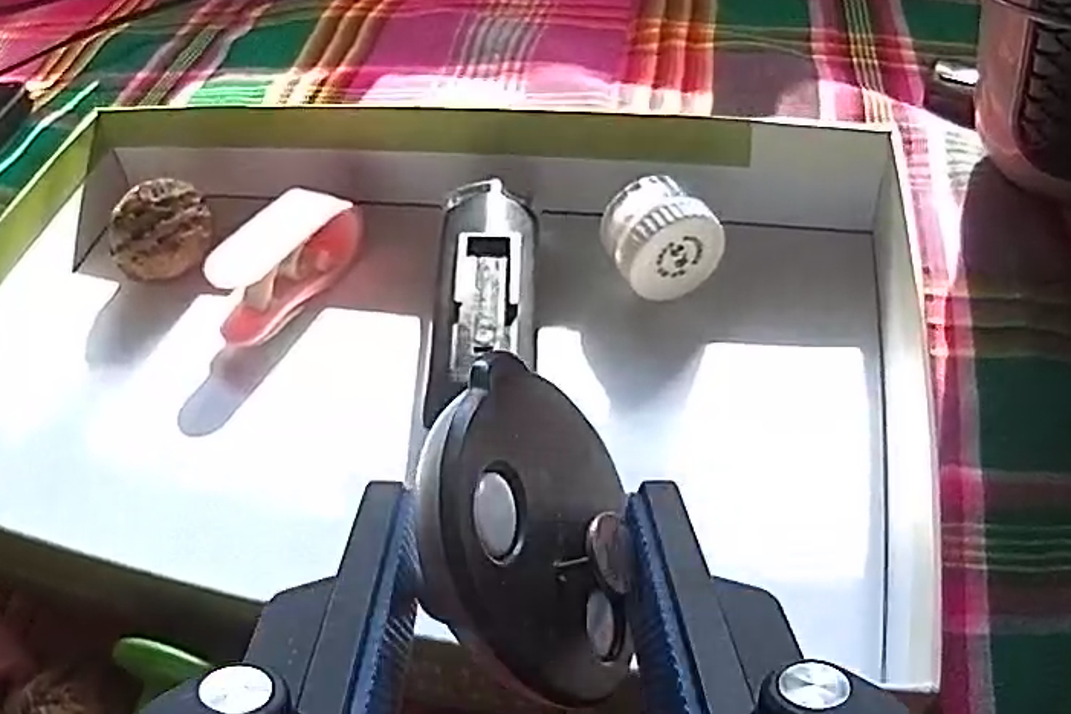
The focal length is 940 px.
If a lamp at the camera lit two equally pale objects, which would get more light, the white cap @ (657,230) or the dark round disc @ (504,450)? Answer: the dark round disc
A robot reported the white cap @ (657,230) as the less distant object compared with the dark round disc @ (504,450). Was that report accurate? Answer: no
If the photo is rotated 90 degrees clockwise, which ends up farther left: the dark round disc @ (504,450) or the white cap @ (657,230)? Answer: the dark round disc
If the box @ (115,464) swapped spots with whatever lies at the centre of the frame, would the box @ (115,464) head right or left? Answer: right
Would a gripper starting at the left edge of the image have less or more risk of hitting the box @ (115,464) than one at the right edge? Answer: more
